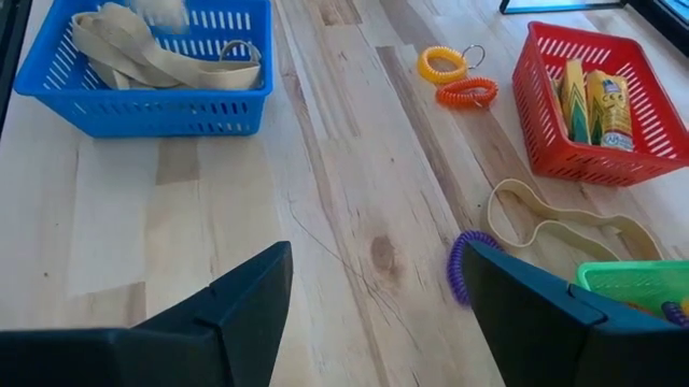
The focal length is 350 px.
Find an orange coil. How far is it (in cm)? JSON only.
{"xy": [465, 92], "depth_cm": 34.6}
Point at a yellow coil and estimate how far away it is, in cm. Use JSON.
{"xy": [440, 65], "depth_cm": 36.6}
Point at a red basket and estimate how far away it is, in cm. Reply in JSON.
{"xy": [587, 102], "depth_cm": 30.9}
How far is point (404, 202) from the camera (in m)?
0.274
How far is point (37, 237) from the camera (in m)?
0.221
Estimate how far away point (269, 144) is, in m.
0.284
